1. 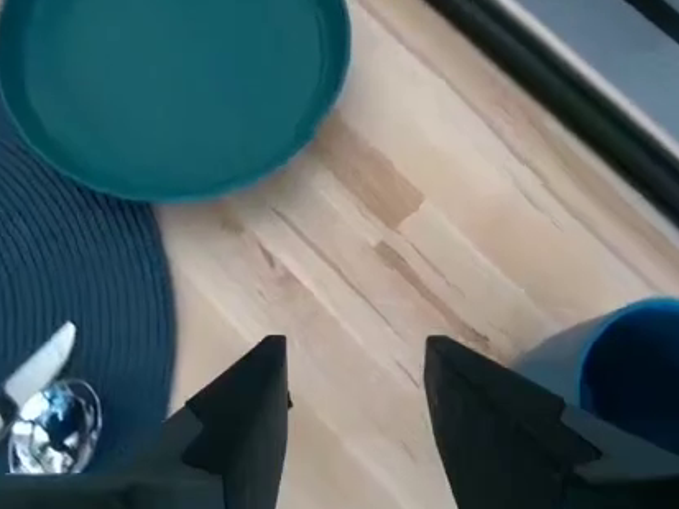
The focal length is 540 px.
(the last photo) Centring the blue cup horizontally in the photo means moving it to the left.
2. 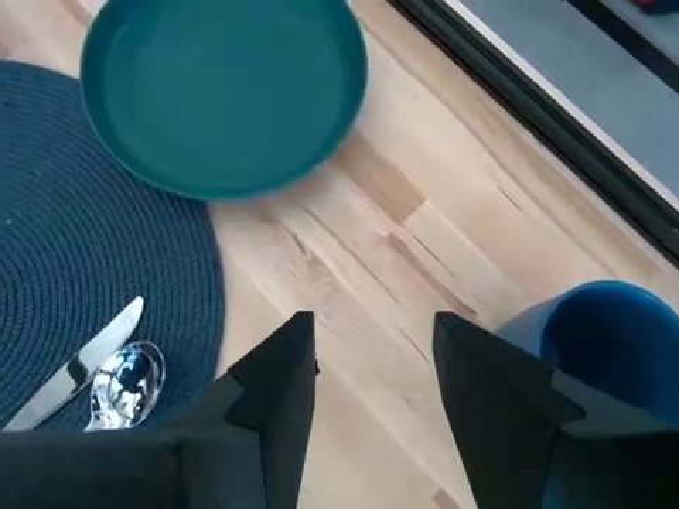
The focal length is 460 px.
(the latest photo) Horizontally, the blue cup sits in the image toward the right.
